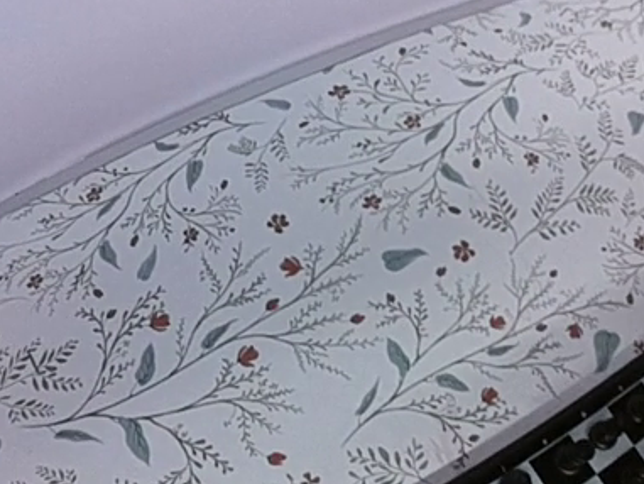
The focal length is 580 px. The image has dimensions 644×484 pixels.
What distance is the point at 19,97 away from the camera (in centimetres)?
44.6

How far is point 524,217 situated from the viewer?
0.42 metres

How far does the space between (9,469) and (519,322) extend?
387 millimetres

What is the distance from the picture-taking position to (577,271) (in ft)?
1.29

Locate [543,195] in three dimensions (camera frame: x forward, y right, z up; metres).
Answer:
(0.430, 0.174, 0.036)

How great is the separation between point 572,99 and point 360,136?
0.647 feet

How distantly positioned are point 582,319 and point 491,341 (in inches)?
2.71

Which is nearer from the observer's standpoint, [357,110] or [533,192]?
[533,192]

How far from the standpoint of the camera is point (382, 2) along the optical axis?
0.55 m

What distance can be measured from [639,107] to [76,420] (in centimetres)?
54.0

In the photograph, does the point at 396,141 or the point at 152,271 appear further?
the point at 396,141

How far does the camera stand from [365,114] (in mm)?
493

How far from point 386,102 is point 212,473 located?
33.5cm

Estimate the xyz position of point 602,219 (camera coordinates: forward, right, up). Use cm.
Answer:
(41.2, 21.8, 1.7)

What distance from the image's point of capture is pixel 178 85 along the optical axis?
521 mm

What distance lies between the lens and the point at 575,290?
0.39m

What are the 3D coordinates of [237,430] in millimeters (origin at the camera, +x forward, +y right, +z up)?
(366, -57, -124)

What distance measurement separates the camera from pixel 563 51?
1.675 ft

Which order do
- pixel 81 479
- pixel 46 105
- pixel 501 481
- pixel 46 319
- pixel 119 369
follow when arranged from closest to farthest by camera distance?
pixel 501 481 < pixel 81 479 < pixel 119 369 < pixel 46 319 < pixel 46 105

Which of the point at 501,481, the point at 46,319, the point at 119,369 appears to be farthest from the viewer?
the point at 46,319

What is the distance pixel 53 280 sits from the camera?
44.3 centimetres

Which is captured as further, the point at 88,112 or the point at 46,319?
the point at 88,112

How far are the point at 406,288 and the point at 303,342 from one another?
8.2cm
